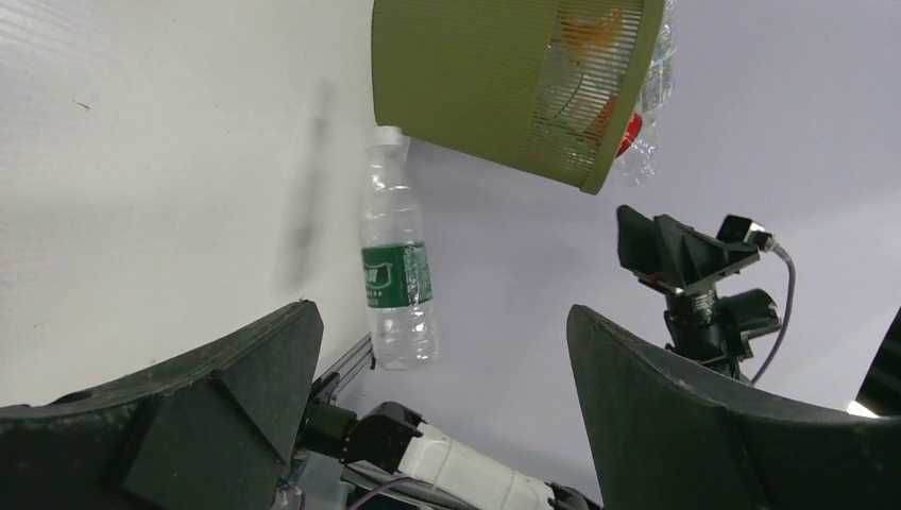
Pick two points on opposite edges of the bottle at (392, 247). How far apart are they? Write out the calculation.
Actual size: about 5.9 cm
Opposite edges: (361, 251), (424, 244)
Size in pixels = sqrt((424 - 361)^2 + (251 - 244)^2) = 63 px
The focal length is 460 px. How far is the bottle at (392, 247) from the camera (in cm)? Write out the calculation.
Distance = focal length * actual size / size in pixels = 460 * 5.9 / 63 = 43.1 cm
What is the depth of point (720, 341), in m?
0.53
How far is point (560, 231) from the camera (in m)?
0.83
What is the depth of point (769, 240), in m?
0.54
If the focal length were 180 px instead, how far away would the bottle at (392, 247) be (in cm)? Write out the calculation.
Distance = focal length * actual size / size in pixels = 180 * 5.9 / 63 = 16.9 cm
